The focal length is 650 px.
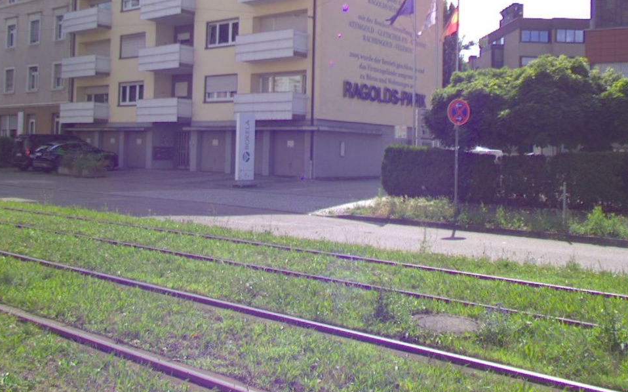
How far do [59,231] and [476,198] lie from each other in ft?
38.5

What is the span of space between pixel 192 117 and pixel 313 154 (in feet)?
27.9

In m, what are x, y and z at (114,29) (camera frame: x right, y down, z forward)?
(-12.23, -9.87, 39.08)

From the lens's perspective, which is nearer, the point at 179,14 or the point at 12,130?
the point at 179,14

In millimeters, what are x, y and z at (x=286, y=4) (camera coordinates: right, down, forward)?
(-1319, -8903, 30609)

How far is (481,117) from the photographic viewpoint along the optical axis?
1738 centimetres

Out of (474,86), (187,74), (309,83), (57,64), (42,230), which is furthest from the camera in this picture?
(57,64)

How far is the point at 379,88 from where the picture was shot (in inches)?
1322

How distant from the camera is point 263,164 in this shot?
104ft

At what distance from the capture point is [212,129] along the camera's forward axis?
33.8m

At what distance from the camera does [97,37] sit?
40190 millimetres

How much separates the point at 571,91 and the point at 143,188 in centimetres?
1687

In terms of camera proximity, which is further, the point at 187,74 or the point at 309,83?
the point at 187,74

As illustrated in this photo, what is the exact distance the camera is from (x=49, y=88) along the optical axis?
4369 centimetres

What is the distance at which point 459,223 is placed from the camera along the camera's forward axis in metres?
15.0

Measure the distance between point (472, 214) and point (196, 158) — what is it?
70.1 feet

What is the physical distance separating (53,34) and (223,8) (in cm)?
1642

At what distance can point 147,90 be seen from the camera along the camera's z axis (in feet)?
122

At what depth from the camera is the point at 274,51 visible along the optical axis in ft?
97.6

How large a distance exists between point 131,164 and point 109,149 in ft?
7.88

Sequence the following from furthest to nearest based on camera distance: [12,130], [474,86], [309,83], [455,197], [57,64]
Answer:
1. [12,130]
2. [57,64]
3. [309,83]
4. [455,197]
5. [474,86]

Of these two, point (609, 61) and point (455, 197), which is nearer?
point (455, 197)

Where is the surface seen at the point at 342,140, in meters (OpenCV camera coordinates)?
(1.38, -2.62, 31.47)
